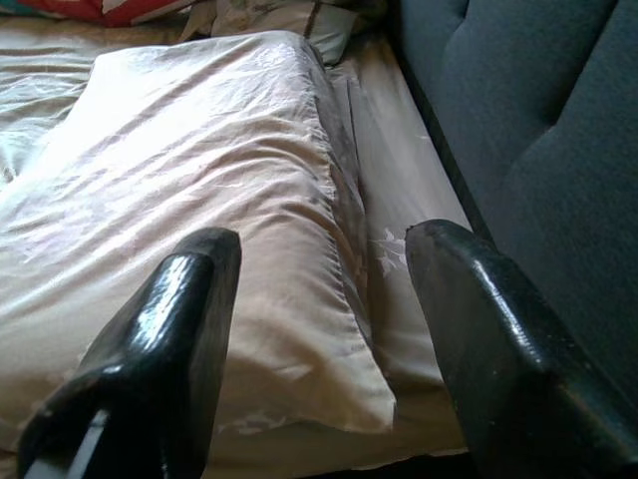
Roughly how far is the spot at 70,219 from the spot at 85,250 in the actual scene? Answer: Just about 56 mm.
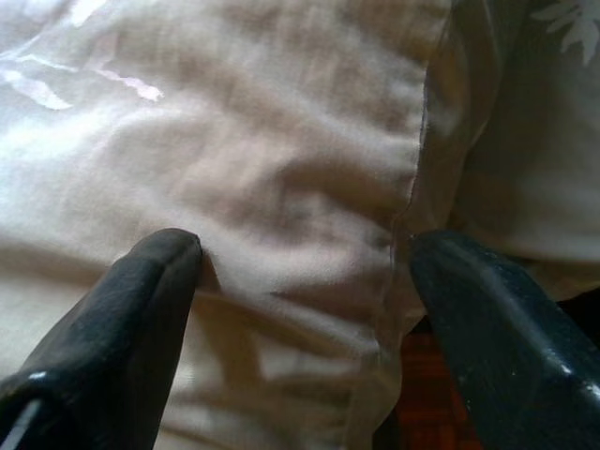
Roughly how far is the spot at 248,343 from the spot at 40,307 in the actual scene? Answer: Just about 64 mm.
